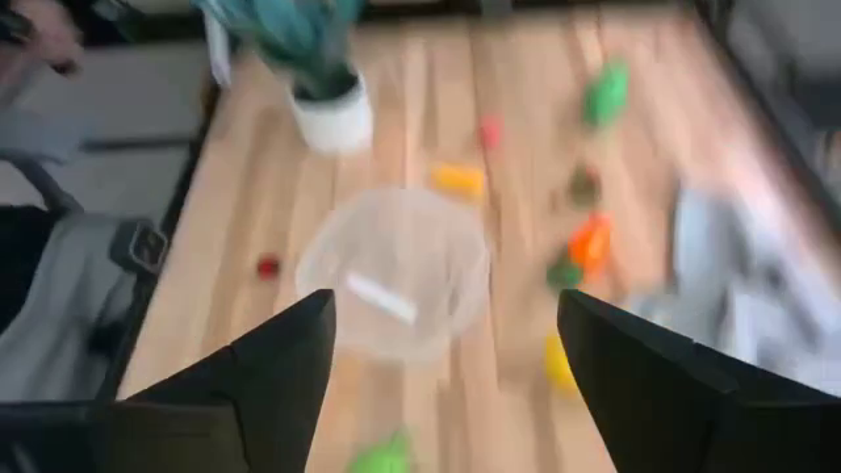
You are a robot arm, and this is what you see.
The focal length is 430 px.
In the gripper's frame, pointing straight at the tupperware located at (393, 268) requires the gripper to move down.
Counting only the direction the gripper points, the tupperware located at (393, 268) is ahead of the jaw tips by 12.6 inches.
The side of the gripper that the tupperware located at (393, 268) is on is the left.
